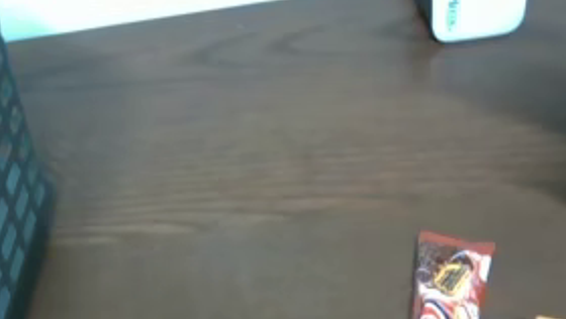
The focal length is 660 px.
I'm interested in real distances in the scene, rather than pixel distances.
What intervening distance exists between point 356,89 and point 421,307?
0.27m

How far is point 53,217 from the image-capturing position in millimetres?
542

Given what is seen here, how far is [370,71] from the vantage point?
0.65 metres

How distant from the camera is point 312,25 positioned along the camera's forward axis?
0.73m

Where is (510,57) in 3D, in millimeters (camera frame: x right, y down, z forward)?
(211, -94, 651)

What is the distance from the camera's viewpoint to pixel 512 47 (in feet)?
2.17

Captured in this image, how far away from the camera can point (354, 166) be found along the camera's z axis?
556 millimetres

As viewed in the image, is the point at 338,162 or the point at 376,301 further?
the point at 338,162

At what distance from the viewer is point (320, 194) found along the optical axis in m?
0.53

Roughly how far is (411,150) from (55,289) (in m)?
0.31

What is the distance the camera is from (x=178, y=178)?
0.56m

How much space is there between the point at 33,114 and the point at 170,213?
0.22m

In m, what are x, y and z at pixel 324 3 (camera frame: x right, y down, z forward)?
(0.044, -0.172, 0.764)

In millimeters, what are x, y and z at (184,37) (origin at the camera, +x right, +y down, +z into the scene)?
(-110, -134, 738)

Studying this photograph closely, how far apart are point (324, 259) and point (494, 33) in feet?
1.07

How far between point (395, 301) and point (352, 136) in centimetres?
18.1

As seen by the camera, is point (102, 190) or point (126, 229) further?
point (102, 190)

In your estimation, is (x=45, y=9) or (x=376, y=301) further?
(x=45, y=9)

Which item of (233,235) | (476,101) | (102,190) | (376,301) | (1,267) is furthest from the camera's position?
(476,101)

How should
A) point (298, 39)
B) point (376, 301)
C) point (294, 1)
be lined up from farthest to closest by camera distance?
point (294, 1) → point (298, 39) → point (376, 301)

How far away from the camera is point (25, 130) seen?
0.46 metres

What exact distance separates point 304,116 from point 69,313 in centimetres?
27.5

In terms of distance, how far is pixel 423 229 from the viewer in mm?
497
